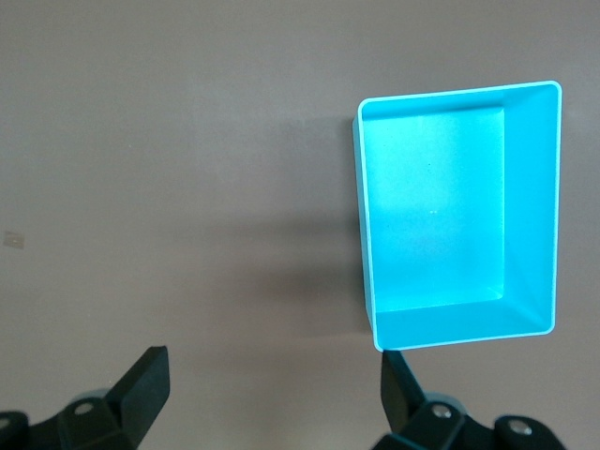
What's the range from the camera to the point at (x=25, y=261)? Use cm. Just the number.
54.5
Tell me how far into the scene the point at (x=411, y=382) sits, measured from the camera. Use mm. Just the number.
121
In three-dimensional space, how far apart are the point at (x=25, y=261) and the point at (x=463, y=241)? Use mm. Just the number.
668
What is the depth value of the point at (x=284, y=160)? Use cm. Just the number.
52.9
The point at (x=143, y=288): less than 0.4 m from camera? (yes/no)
No.
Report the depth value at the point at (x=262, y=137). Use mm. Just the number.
523
